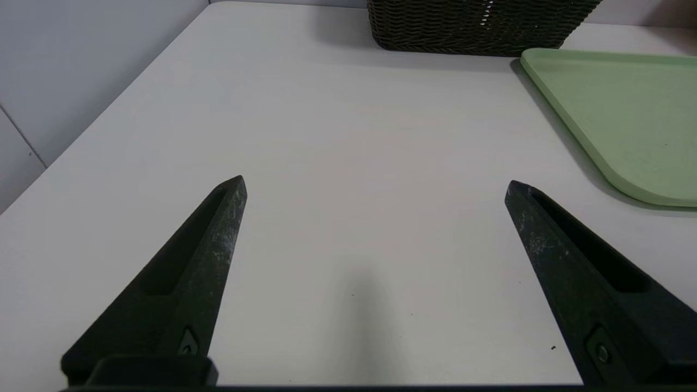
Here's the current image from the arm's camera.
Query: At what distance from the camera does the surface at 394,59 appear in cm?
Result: Close to 41.9 centimetres.
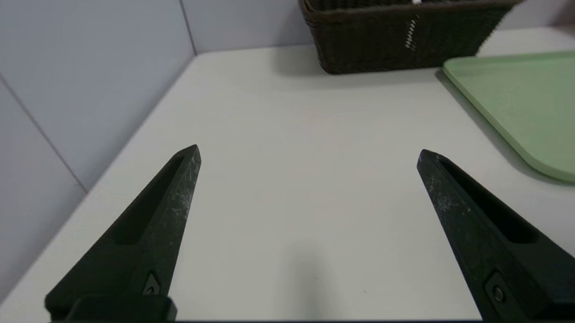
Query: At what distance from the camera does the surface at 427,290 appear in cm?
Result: Close to 18.9 centimetres.
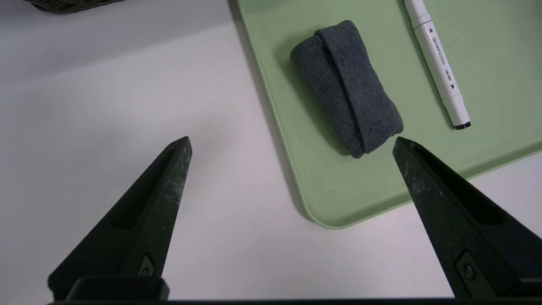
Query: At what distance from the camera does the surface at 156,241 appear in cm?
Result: Close to 8.4 centimetres.
